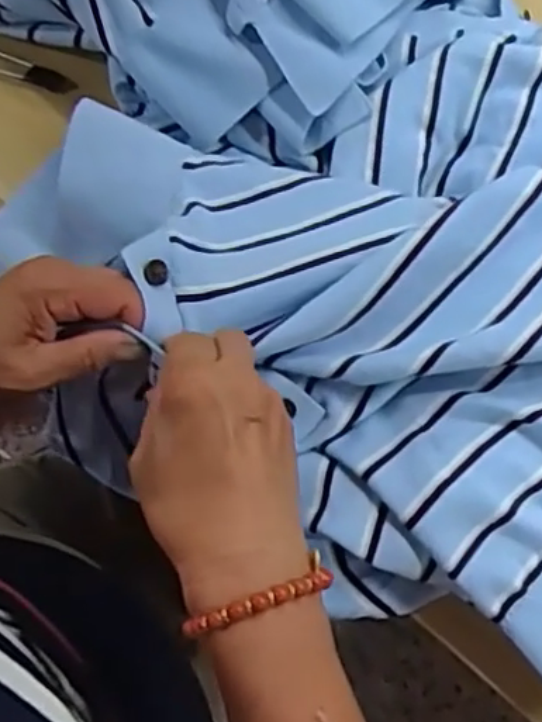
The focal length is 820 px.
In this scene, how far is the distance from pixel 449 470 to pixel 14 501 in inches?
12.14

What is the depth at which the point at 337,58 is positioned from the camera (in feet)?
1.638

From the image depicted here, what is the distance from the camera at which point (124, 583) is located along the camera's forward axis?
1.751 feet

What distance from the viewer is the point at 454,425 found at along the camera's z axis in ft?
1.429

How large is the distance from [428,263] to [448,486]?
11.9 cm

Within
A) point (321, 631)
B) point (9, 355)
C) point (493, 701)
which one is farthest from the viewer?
point (493, 701)

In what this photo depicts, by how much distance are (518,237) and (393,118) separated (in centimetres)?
11.5

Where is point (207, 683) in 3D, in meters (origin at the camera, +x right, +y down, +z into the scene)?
(-0.039, 0.203, 0.524)

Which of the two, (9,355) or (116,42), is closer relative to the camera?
(9,355)

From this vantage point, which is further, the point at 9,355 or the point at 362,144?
the point at 362,144

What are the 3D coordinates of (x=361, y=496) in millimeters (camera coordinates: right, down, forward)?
(48, 71, 426)

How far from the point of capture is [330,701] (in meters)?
0.328

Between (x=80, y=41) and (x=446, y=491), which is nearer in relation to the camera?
(x=446, y=491)

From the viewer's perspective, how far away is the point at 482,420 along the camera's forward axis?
0.432 metres

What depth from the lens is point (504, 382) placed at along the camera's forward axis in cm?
43.9

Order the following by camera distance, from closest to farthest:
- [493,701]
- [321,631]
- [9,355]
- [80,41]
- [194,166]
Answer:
[321,631], [9,355], [194,166], [80,41], [493,701]

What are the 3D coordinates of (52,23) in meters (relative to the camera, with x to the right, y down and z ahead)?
(-0.142, -0.221, 0.541)

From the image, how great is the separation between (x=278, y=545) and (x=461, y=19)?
1.261 ft

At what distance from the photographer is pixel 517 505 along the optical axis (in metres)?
0.412

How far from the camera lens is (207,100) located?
20.28 inches

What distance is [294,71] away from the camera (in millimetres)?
499

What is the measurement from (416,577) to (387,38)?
0.331 m

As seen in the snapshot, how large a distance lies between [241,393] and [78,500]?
25.7cm
